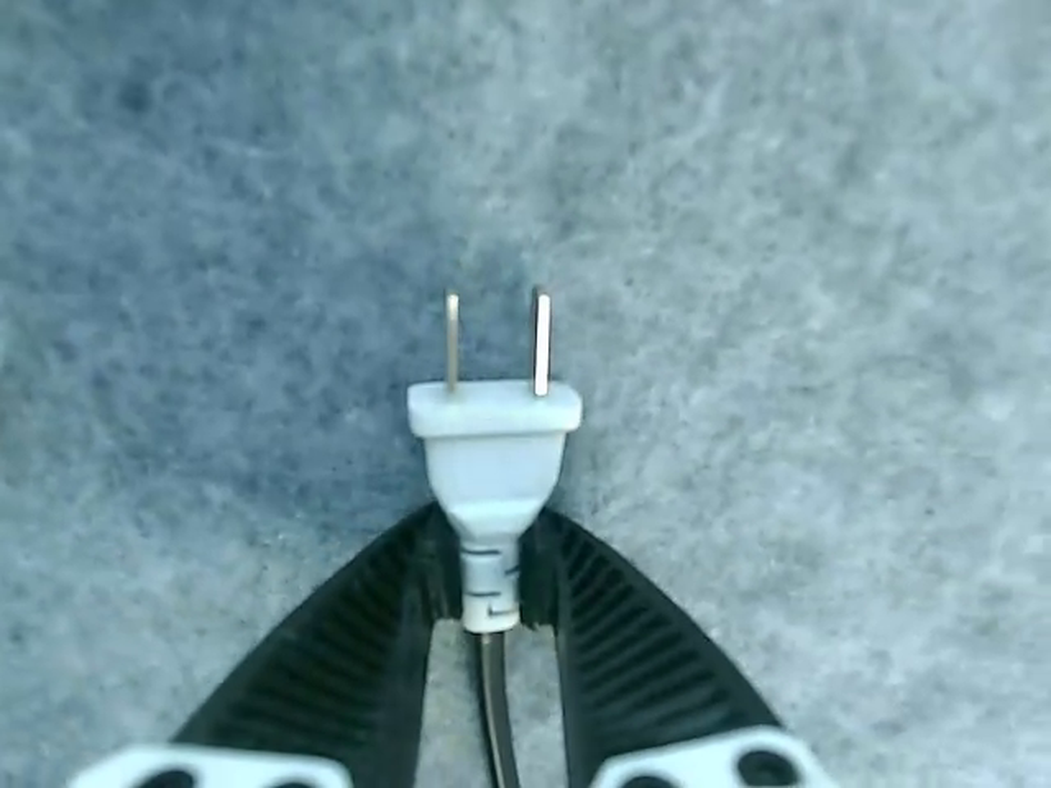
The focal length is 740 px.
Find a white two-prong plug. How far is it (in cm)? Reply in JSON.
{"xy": [495, 434], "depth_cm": 12.3}
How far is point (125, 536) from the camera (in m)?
0.14
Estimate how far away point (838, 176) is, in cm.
12.1
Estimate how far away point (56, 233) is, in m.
0.13
